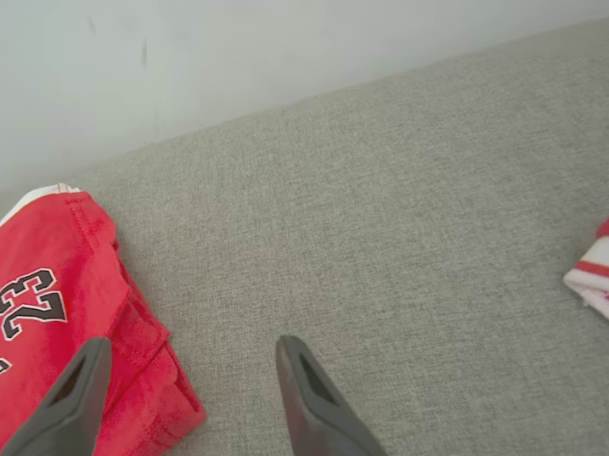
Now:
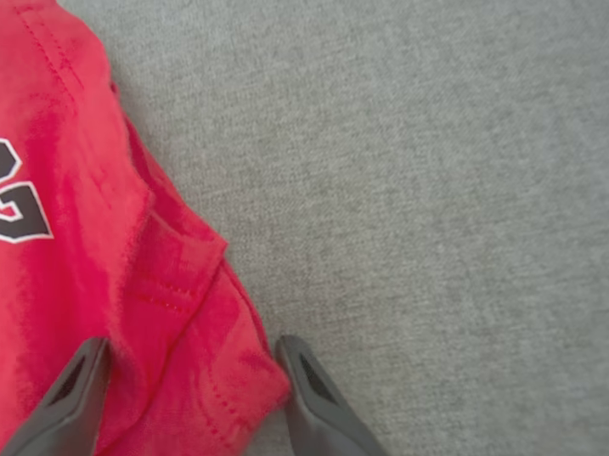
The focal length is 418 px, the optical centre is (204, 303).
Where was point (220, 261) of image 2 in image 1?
[164, 341]
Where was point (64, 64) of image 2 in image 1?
[90, 232]
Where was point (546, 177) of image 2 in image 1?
[347, 302]
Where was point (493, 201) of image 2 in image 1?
[317, 314]
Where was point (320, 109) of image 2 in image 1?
[232, 263]
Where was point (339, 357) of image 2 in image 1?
[225, 399]
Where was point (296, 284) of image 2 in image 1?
[206, 358]
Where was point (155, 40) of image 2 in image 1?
[147, 219]
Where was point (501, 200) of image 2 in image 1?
[321, 314]
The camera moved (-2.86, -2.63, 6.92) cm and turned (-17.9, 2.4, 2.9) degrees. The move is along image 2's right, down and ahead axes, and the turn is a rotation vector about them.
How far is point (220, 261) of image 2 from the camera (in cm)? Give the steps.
In image 1: (164, 341)
Lens distortion: small
Corrected for the turn = (164, 341) rotated by (17.9, -2.4, -2.9) degrees = (144, 211)
Parallax in x = 144 - 220 = -76 px
Pixels from centre = 144 - 204 = -60 px
Depth = (focal length * move right - pixels from centre * move ahead) / parallax = (418 * (-2.86) - (-60) * 6.92) / (-76) = (-1195.48 - (-415.2)) / (-76) = -780.28 / (-76) = 10.3 cm
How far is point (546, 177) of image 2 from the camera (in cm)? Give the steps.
In image 1: (347, 302)
Lens distortion: too large to triangulate
Depth ≈ 9.2 cm
